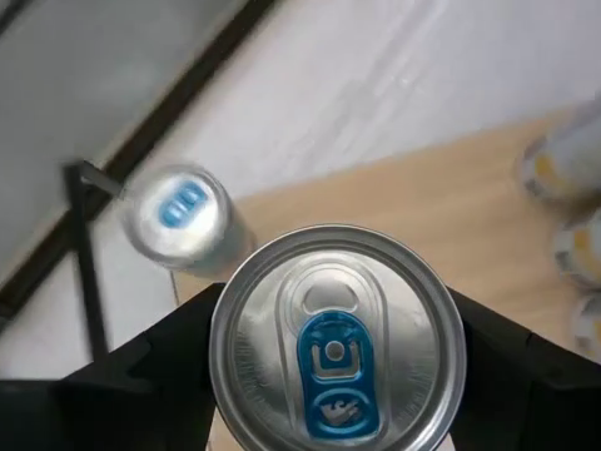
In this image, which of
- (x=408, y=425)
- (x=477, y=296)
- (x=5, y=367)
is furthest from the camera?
(x=5, y=367)

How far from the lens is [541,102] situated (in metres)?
0.388

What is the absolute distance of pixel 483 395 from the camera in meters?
0.073

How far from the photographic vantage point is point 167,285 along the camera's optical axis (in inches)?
14.12

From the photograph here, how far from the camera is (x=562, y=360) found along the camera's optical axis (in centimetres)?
6.7

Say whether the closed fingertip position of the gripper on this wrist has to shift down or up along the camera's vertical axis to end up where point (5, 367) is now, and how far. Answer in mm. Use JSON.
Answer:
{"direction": "down", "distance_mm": 107}

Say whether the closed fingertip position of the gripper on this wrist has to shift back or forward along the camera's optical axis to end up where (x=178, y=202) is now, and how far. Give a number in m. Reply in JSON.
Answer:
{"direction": "forward", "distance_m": 0.081}

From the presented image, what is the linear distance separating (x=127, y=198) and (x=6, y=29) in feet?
5.066

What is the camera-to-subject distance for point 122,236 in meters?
0.368

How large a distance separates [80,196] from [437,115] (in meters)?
0.318

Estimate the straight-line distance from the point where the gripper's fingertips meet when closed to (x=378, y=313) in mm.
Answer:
32

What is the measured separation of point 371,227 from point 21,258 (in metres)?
0.317

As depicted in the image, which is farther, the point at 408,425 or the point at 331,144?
the point at 331,144

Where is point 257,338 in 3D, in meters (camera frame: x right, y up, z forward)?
(-0.009, -0.023, 0.080)

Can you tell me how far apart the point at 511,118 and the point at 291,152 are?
206mm

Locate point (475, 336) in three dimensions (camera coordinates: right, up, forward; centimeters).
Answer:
(3.2, -2.0, 7.6)

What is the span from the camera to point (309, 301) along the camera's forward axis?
8.1cm

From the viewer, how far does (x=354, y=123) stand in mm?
387

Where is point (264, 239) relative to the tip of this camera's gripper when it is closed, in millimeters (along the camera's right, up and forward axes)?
(-32, 9, 209)

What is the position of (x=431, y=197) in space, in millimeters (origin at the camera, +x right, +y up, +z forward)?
(102, 22, 325)

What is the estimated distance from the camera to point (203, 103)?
395mm

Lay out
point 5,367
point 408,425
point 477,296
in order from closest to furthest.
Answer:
point 408,425 → point 477,296 → point 5,367

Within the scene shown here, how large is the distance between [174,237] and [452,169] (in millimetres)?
234

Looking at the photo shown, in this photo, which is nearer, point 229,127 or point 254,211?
point 254,211

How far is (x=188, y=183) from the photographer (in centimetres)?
19.2

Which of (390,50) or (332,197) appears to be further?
(390,50)

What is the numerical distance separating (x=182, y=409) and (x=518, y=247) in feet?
1.024
